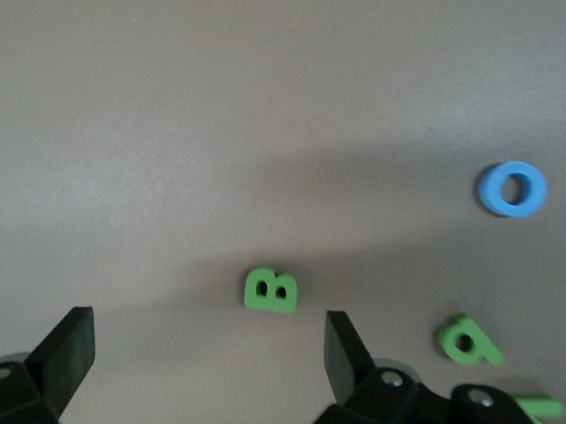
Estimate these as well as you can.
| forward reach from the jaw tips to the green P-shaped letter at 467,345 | 78 millimetres |
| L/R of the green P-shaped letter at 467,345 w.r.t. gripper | right |
